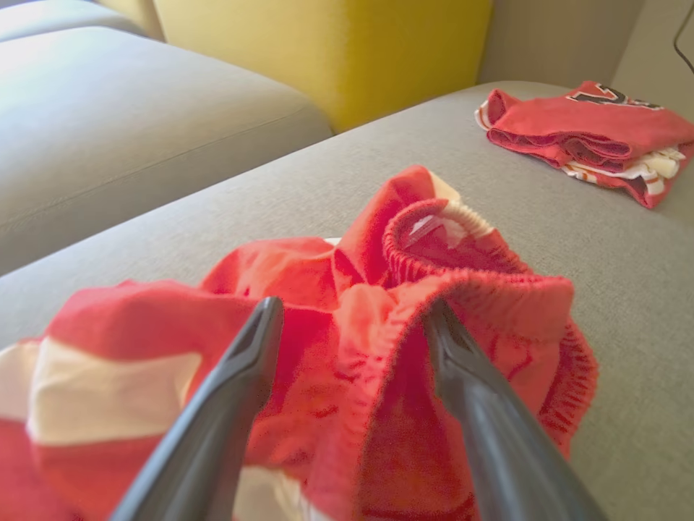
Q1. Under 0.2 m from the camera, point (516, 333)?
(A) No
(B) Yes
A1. B

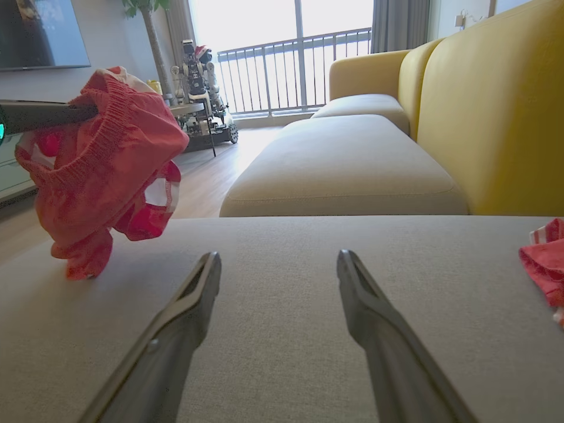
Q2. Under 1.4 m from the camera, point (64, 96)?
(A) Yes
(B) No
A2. B

